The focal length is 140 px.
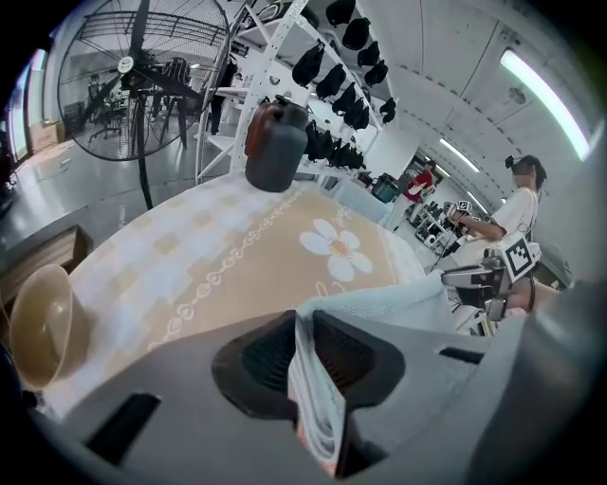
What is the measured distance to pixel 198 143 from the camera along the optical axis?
2.755 feet

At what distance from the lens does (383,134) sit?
4.053m

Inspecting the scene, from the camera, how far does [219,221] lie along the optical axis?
0.732 ft

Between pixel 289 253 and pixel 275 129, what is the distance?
26.5 cm

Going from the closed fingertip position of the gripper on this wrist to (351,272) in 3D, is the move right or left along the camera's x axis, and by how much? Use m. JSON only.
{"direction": "right", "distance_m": 0.083}

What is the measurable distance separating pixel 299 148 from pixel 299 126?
52mm

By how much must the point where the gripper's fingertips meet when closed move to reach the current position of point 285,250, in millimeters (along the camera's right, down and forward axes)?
(-40, -35, 130)

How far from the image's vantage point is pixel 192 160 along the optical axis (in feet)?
4.246

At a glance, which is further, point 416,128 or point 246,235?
point 416,128

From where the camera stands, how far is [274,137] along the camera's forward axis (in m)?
0.269

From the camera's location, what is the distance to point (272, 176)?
13.20 inches

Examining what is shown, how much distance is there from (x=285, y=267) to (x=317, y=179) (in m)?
2.698

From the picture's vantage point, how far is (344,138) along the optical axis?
4.019 ft

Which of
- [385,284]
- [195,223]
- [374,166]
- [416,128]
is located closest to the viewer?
[195,223]

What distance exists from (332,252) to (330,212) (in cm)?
17.4

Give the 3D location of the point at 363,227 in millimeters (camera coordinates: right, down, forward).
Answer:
(191, -39, 446)

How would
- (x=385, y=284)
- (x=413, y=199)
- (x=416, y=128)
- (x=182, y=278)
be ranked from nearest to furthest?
(x=182, y=278) < (x=385, y=284) < (x=413, y=199) < (x=416, y=128)

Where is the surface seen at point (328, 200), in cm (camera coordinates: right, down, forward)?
(8.3, -13.9, 49.1)

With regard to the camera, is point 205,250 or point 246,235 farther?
point 246,235

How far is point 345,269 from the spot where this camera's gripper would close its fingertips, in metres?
0.173

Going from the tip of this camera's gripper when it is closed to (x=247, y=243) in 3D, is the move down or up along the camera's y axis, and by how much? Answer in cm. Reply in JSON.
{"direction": "up", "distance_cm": 4.7}

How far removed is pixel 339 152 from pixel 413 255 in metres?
1.248

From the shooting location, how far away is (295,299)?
0.182 m

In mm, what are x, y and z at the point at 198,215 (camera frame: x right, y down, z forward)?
(-182, -42, 211)

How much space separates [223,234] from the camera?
208 mm

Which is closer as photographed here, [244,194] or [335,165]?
[244,194]

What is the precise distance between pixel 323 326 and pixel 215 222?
0.226m
